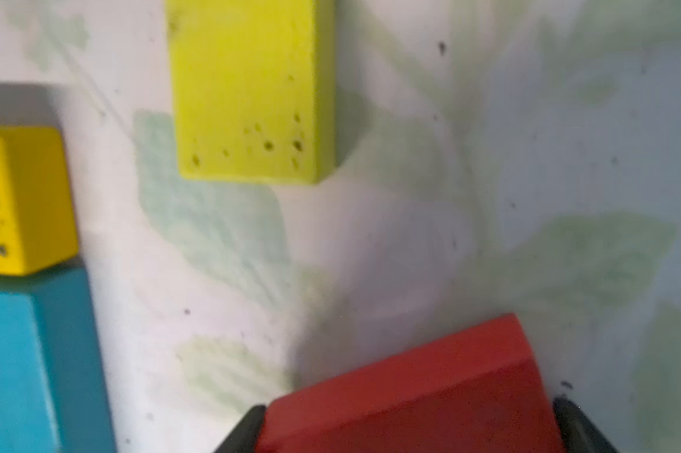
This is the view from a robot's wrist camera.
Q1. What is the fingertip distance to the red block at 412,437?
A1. The gap is 15 mm.

